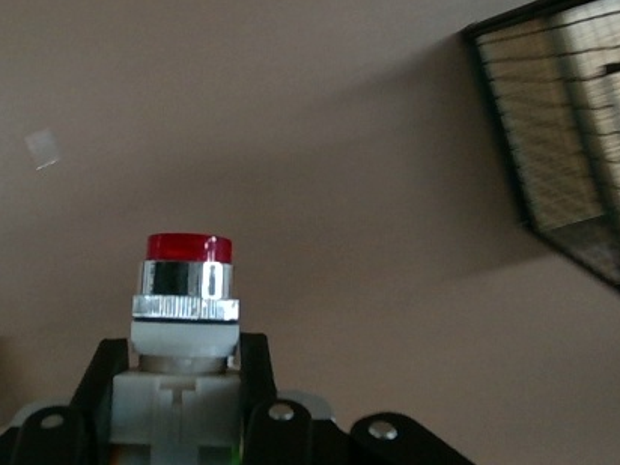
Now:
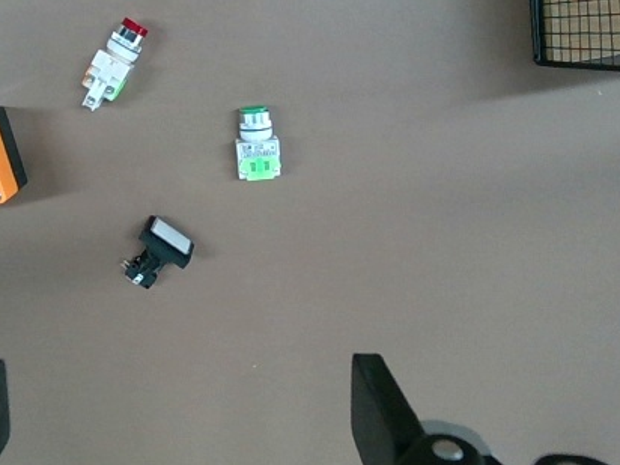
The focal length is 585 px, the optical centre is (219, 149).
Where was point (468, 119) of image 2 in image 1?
[451, 301]
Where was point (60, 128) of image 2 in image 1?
[15, 354]
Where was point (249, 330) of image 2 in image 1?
out of view
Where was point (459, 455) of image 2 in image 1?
on the gripper
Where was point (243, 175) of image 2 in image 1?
hidden
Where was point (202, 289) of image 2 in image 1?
out of view
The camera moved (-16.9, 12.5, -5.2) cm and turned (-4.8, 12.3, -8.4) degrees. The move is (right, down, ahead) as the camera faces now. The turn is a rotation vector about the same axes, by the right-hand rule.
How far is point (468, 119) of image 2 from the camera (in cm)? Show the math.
Match in image 1: (451, 301)
Lens distortion: small
Corrected for the turn = (451, 301) rotated by (4.8, -12.3, 8.4) degrees = (294, 264)
Shift in x = 294 − 468 = -174 px
Pixels from centre = 294 − 219 = 75 px
Depth = (focal length × move right − pixels from centre × move ahead) ÷ shift = (585 × (-16.9) − 75 × (-5.2)) ÷ (-174) = (-9886.5 − (-390)) ÷ (-174) = -9496.5 ÷ (-174) = 54.6 cm
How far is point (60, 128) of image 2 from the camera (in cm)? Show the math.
Match in image 1: (15, 354)
Lens distortion: small
Corrected for the turn = (15, 354) rotated by (4.8, -12.3, 8.4) degrees = (-160, 276)
Shift in x = -160 − 60 = -220 px
Pixels from centre = -160 − 219 = -379 px
Depth = (focal length × move right − pixels from centre × move ahead) ÷ shift = (585 × (-16.9) − (-379) × (-5.2)) ÷ (-220) = (-9886.5 − 1970.8) ÷ (-220) = -11857.3 ÷ (-220) = 53.9 cm
